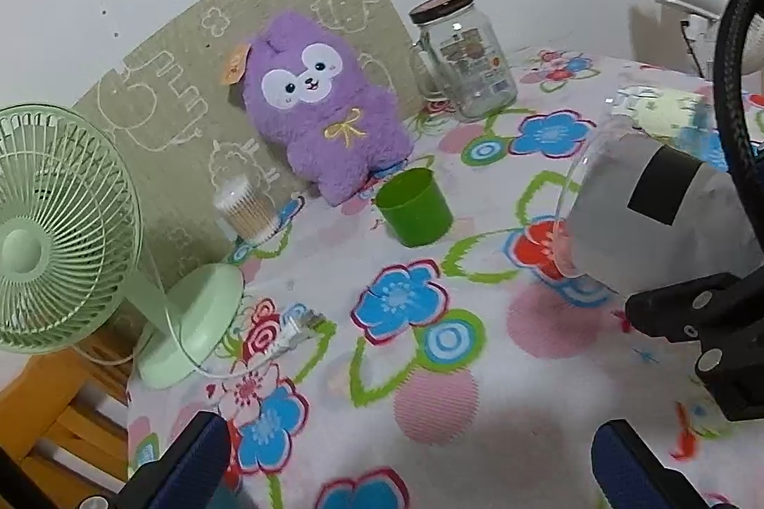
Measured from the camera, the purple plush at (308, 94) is 40.6 cm away.
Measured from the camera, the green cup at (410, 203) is 32.0 cm away.
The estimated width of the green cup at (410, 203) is 4.8 cm.
